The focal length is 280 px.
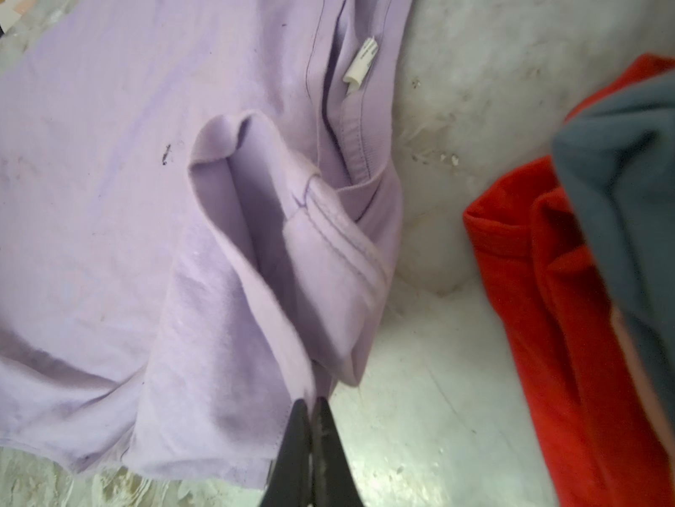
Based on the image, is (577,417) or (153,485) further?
(153,485)

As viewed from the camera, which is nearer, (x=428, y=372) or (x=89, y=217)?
(x=428, y=372)

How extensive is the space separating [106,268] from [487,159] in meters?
0.296

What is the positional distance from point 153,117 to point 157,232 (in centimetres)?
9.5

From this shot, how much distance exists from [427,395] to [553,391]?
0.049m

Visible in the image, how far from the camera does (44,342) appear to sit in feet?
0.849

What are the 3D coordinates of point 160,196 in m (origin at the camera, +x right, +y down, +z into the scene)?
(-0.144, -0.043, 0.218)

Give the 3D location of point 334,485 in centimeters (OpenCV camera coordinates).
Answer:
(-0.1, 4.7, 6.2)

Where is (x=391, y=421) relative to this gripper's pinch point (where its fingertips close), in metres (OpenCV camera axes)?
(0.037, 0.030, 0.053)

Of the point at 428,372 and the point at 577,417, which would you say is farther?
the point at 428,372

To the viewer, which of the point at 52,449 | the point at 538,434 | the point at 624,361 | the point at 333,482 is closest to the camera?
the point at 333,482

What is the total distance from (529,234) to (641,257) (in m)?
0.038

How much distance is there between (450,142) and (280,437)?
6.23 inches

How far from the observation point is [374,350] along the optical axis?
15.3 centimetres

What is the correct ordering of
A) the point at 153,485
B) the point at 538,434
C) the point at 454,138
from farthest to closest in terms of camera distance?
1. the point at 153,485
2. the point at 454,138
3. the point at 538,434

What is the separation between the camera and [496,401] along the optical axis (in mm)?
134

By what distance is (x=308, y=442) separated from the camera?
7.4cm

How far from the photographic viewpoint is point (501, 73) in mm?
144

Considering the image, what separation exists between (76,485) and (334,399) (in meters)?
0.260

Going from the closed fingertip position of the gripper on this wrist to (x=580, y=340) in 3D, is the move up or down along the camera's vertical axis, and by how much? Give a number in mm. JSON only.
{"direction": "up", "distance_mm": 21}

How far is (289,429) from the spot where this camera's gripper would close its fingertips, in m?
0.017

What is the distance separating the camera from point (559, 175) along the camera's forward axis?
0.090 metres

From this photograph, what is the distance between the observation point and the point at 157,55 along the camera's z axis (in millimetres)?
234

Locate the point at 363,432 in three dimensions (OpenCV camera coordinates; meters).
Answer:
(0.013, 0.087, 0.151)

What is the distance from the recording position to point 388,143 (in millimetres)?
141

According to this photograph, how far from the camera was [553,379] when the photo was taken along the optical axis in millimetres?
118

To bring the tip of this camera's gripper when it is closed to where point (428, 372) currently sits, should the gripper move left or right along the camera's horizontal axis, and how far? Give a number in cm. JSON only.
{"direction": "right", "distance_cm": 5.4}
